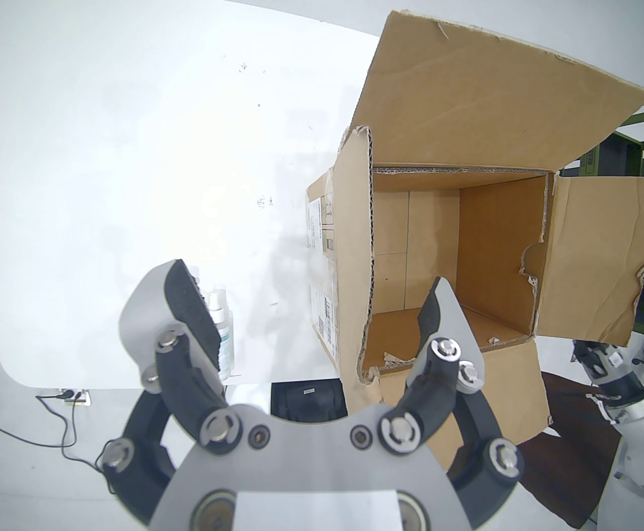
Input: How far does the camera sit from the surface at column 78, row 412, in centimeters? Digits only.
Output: 91.6
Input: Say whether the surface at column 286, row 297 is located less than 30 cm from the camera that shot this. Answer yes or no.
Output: No.
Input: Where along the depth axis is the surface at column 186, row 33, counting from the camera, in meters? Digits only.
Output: 0.313
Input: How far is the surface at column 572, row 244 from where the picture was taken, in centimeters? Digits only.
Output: 31.4
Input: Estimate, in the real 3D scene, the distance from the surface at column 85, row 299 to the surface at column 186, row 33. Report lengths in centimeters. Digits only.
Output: 41.2
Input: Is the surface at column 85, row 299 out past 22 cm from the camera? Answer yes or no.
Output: Yes.
